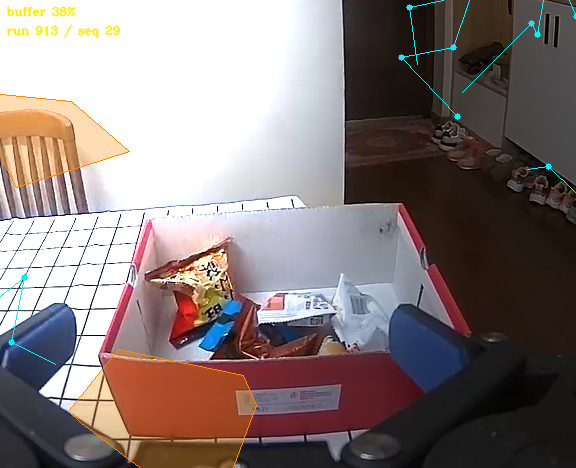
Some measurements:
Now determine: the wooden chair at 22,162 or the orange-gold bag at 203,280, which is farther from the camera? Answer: the wooden chair
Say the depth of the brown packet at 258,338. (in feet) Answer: around 1.2 ft
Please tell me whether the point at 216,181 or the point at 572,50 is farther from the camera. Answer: the point at 572,50
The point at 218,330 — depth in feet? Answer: around 1.4 ft
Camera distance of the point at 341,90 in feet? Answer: around 4.2 ft
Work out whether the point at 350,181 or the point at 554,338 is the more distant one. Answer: the point at 350,181
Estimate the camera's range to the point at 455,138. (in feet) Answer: around 8.2 ft
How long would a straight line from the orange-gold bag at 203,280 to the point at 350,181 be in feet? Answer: around 6.3 ft
